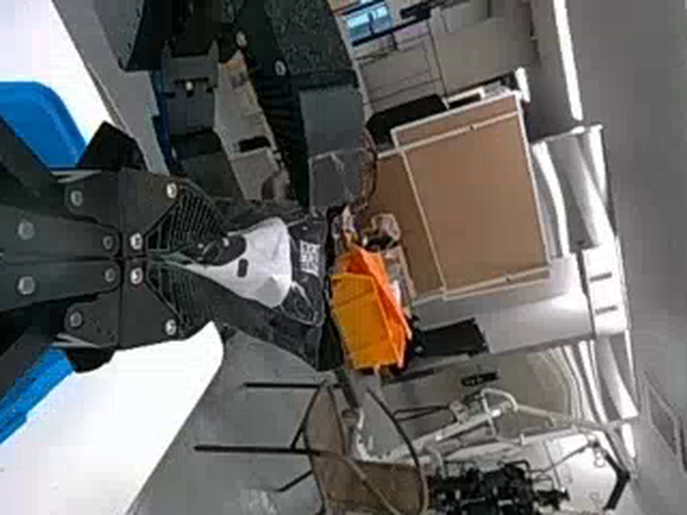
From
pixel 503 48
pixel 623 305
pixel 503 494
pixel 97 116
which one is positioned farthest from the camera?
pixel 503 48

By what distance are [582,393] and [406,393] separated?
6.158 feet

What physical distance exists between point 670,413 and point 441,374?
212.7 centimetres

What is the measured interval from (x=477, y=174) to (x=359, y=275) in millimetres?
2312

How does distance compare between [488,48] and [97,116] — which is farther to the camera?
[488,48]

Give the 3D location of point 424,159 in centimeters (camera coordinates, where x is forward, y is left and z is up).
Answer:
(337.8, -59.2, 71.5)

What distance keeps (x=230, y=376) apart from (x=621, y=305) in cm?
394.1

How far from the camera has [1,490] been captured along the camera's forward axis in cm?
40.3

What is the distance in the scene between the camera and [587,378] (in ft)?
15.53

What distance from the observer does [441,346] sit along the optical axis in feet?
15.91

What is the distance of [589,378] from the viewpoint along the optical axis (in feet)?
15.52

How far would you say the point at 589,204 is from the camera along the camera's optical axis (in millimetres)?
4117

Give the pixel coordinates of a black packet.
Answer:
[265,262]

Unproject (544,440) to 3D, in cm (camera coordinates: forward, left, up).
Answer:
(440.1, -195.3, -178.9)

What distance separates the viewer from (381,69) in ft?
16.59

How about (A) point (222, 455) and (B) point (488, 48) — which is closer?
(A) point (222, 455)

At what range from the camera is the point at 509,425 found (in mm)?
4496

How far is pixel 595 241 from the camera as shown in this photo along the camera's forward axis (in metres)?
4.20
